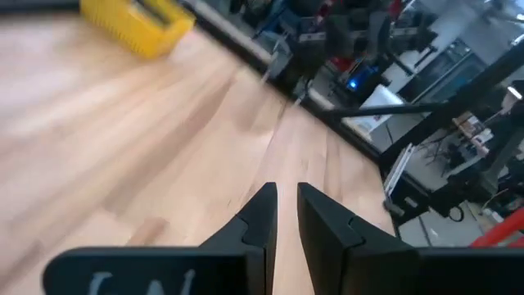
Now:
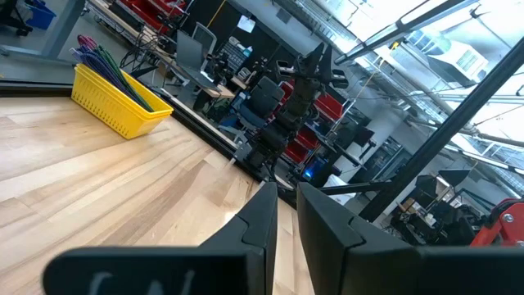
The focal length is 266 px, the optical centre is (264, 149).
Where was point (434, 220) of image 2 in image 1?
[490, 136]
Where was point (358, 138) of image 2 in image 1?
[416, 41]
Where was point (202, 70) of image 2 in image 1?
out of view
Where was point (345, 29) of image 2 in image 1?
out of view
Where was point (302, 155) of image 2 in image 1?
[348, 63]
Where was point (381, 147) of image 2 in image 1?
[445, 51]
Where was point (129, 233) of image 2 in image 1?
[151, 166]
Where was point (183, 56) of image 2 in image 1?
out of view
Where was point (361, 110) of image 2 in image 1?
[427, 4]
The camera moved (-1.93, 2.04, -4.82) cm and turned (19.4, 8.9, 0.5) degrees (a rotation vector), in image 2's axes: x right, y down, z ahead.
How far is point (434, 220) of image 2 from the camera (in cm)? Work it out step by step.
Match in image 1: (490, 136)
Lens distortion: small
Without the rotation = (490, 136) rotated by (-19.4, -8.9, -0.5) degrees = (434, 223)
Shift in y = 223 - 220 = 3 px, too small to triangulate
Estimated depth ~ 345.2 cm
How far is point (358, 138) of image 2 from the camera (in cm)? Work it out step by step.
Match in image 1: (416, 41)
Lens distortion: small
Without the rotation = (416, 41) rotated by (-19.4, -8.9, -0.5) degrees = (356, 139)
Shift in x = 356 - 358 = -2 px, too small to triangulate
Estimated depth ~ 416.2 cm
